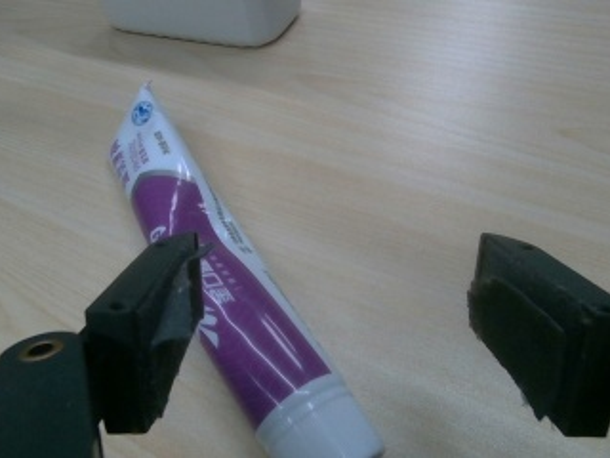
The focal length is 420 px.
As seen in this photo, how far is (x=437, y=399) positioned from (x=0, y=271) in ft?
0.632

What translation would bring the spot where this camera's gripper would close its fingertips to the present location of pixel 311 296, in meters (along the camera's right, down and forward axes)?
(-0.004, 0.019, 0.054)

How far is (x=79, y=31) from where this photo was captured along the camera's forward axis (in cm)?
31.4

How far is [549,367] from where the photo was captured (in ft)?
0.241

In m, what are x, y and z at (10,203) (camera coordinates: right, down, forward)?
(-0.152, -0.013, 0.210)

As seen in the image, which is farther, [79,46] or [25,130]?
[79,46]

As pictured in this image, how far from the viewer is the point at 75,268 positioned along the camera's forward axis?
0.183m

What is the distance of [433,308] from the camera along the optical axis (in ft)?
0.526

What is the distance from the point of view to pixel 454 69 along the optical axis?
9.86 inches

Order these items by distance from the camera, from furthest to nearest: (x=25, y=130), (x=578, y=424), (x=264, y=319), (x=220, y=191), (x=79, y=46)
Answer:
(x=79, y=46) → (x=25, y=130) → (x=220, y=191) → (x=264, y=319) → (x=578, y=424)

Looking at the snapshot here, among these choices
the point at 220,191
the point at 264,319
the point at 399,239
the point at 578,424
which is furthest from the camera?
the point at 220,191

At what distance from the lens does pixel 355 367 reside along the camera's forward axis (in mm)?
149

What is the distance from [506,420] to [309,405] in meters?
0.071

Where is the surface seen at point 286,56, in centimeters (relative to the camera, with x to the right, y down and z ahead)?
(-1.2, -11.4, 27.2)

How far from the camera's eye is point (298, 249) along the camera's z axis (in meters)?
0.181

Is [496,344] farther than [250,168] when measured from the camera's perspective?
No

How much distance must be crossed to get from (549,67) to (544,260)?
0.215 m

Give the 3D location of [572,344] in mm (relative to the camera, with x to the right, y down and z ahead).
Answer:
(44, 19, 69)

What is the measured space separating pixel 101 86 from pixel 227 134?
106mm

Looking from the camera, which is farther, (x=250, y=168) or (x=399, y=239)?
(x=250, y=168)

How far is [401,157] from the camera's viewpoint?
21.0cm

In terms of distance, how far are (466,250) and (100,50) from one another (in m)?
0.283

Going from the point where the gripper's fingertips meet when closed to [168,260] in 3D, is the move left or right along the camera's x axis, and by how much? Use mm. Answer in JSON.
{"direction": "left", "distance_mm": 33}

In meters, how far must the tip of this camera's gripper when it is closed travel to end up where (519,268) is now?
0.047

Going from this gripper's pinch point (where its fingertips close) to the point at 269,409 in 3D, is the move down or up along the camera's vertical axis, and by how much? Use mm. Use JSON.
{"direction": "down", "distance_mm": 40}

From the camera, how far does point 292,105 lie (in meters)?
0.241

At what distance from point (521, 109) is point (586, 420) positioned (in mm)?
195
